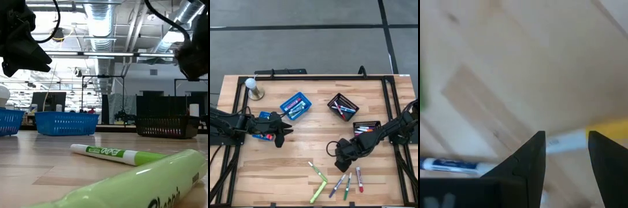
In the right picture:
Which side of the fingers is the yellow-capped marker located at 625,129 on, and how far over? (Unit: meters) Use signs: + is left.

-0.038

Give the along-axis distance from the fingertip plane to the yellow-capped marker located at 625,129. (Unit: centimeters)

1.0

